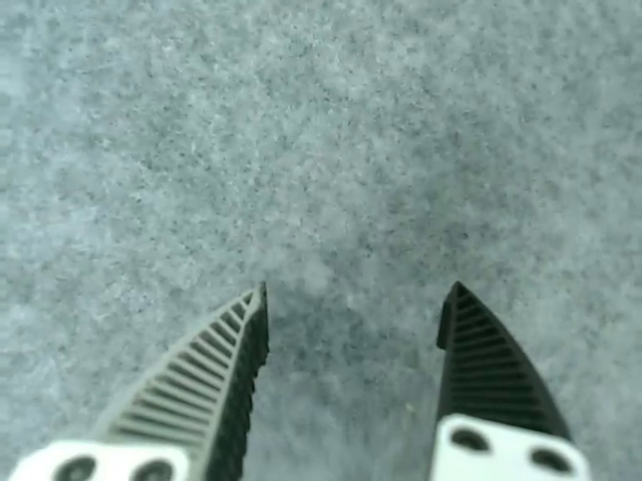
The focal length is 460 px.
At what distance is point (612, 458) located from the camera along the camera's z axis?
170 mm

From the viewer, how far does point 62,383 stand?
0.428ft

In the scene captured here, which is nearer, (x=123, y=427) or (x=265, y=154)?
(x=123, y=427)

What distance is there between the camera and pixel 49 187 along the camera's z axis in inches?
4.99

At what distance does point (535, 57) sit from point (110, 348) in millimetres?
163

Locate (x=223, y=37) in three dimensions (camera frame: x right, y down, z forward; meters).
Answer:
(-0.026, -0.058, 0.132)

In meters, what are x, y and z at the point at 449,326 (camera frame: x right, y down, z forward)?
(0.033, 0.022, 0.110)

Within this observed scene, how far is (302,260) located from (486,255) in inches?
2.48

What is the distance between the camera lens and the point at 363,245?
0.143 metres

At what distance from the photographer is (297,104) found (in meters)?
0.138

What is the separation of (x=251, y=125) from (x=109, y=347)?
76mm

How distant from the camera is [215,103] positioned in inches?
5.24

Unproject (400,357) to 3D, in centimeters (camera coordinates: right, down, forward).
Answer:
(2.9, 3.9, 14.8)

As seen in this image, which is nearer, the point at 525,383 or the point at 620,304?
the point at 525,383

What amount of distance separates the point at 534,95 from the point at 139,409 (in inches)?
5.94

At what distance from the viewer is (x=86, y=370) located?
0.131 m

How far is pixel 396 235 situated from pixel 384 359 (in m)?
0.040

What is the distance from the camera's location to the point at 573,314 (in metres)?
0.163

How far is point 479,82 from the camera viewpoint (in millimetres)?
150

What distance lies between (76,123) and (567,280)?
0.544 ft
